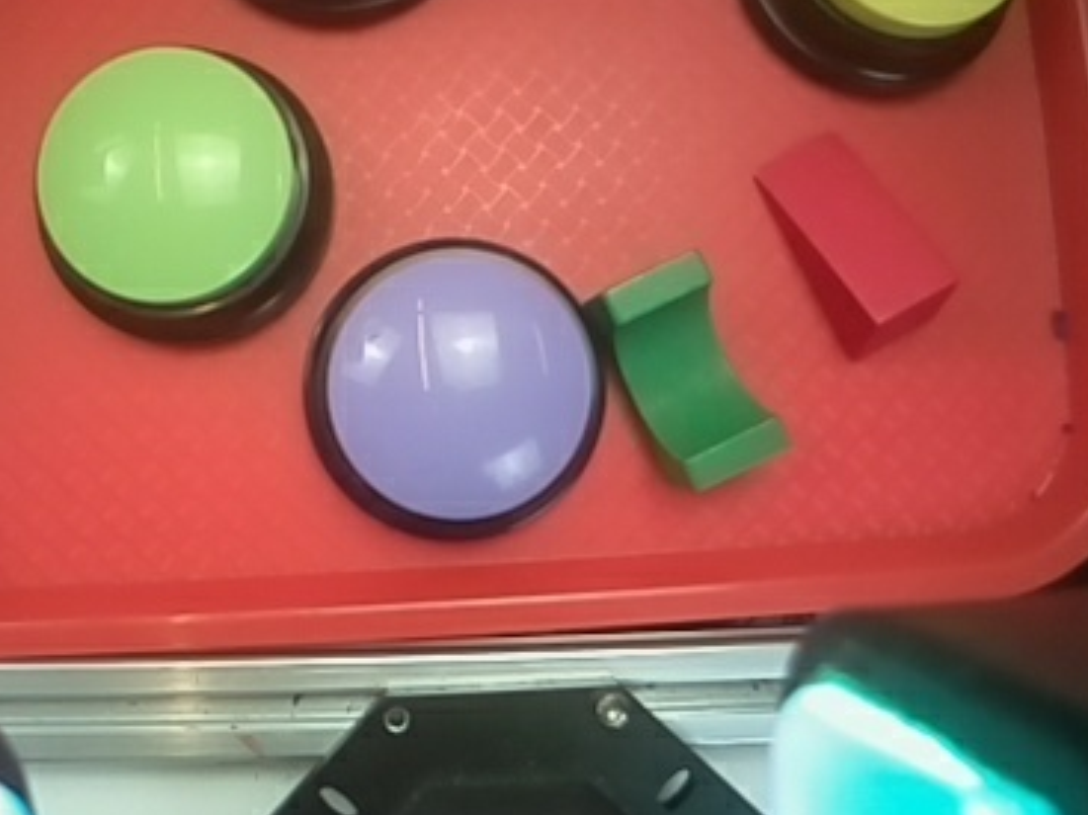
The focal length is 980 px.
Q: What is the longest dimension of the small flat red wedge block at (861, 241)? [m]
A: 0.065 m
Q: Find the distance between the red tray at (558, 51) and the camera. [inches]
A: 12.0 in
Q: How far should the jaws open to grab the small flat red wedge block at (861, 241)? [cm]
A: 3.5 cm
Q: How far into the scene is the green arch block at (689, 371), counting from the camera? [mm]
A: 292 mm
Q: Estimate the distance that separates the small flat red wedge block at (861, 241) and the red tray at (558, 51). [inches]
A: 4.3 in
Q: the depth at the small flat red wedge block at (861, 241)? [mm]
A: 289 mm
